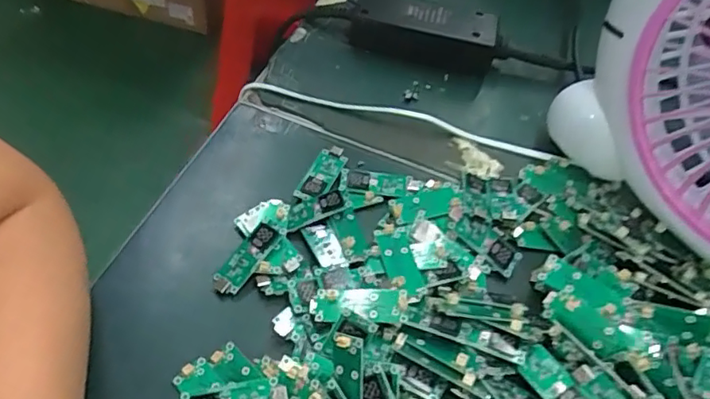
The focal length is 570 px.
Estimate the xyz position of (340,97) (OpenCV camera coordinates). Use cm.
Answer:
(-1.1, -7.6, 42.3)

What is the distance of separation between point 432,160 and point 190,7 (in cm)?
125.7

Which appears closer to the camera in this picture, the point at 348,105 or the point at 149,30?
the point at 348,105

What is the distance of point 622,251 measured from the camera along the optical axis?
362 millimetres

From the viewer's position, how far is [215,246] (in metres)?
0.34

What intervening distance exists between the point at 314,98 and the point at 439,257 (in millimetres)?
157

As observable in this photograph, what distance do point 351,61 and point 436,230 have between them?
0.570 ft

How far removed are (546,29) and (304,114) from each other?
21.2 centimetres

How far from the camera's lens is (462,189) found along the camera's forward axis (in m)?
0.38

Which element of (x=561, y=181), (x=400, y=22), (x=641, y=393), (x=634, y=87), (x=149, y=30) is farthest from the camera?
(x=149, y=30)

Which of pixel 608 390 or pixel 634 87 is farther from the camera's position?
pixel 634 87

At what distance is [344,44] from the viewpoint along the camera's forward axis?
47.2 centimetres

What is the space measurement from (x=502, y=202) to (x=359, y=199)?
0.09m

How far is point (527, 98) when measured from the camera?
0.46 metres

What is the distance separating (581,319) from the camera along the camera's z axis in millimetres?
314

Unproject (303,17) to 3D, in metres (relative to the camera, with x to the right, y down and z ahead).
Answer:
(-0.045, -0.158, 0.488)

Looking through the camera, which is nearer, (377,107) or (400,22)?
(377,107)

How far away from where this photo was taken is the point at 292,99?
42.2cm

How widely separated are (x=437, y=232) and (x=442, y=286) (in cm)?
4.0

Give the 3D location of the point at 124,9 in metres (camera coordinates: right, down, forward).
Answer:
(-0.643, -0.529, 1.541)

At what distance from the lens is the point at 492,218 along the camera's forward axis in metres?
0.36

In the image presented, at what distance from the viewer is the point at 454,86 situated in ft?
1.49

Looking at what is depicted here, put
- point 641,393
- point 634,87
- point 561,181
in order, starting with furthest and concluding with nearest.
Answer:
1. point 561,181
2. point 634,87
3. point 641,393
